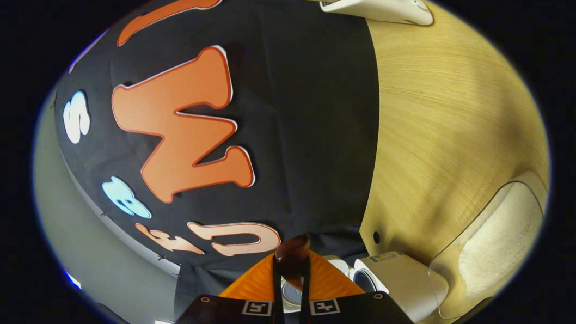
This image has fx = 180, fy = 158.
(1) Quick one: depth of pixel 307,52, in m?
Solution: 0.304
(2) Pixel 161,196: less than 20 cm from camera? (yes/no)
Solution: no
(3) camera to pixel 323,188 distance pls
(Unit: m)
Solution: 0.479
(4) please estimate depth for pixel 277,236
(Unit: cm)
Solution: 55.5
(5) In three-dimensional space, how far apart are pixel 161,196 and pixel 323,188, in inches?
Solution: 19.0
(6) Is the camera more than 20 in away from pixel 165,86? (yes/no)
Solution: no
